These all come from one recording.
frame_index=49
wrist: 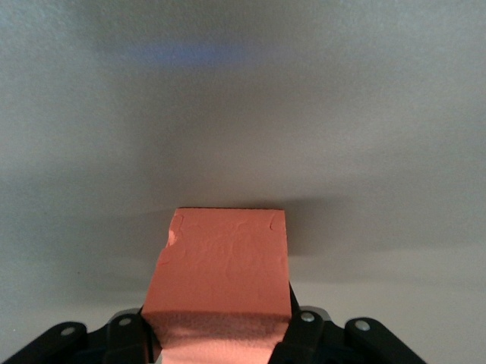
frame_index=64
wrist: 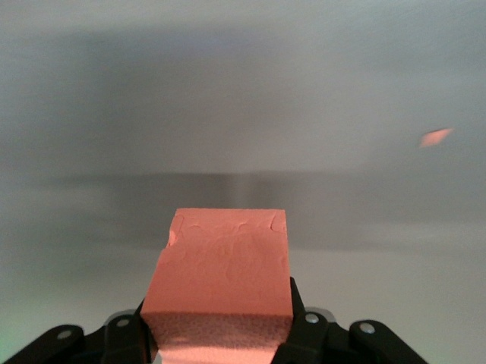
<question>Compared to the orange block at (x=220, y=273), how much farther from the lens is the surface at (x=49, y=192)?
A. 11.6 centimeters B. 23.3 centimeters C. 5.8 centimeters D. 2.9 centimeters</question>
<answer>A</answer>
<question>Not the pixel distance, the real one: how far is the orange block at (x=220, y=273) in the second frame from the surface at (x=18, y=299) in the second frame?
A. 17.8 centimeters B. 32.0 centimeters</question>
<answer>B</answer>
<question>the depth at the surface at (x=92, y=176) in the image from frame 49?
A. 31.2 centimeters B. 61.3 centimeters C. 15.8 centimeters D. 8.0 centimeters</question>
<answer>C</answer>
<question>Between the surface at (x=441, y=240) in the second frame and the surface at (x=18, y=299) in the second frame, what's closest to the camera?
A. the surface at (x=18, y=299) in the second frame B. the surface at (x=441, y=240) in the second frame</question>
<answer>B</answer>
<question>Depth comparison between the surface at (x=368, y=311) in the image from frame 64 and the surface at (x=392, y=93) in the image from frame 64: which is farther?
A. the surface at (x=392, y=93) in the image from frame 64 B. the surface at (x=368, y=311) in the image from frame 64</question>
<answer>B</answer>
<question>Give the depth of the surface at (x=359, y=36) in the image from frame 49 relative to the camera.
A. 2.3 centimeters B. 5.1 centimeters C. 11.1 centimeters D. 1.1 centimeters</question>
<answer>C</answer>
